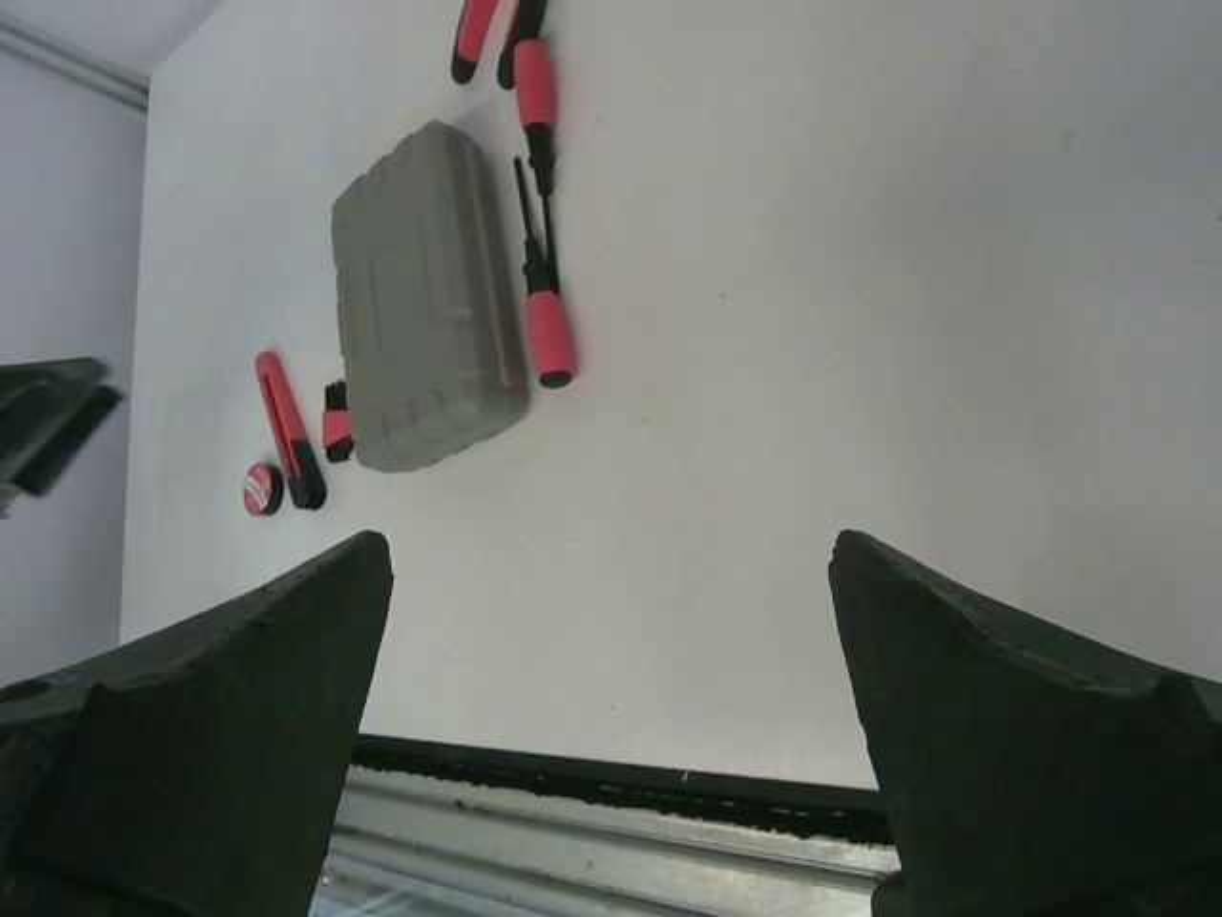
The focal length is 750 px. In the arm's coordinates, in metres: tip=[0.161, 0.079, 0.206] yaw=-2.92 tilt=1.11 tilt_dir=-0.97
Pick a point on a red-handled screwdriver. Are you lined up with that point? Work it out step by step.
Red-handled screwdriver: at (548, 333)
Spot straight below the gripper: (897, 532)
Error right in the picture ≈ -0.180 m
Error up in the picture ≈ 0.109 m
Picture right, in the arm's axes = (cos(yaw), sin(yaw)) = (cos(-2.92), sin(-2.92)) = (-0.976, -0.220)
Picture up, in the arm's axes = (-sin(yaw), cos(yaw)) = (0.220, -0.976)
Move = error right × picture right + error up × picture up = -0.180 × (-0.976, -0.220) + 0.109 × (0.220, -0.976) = (0.200, -0.067) m
Goal = tip + move = (0.161, 0.079) + (0.200, -0.067) = (0.361, 0.012) m
Length of the move = √(0.200² + (-0.067)²) = 0.211 m
Lined up (within 0.02 m)? 0.211 ≥ 0.02, so no
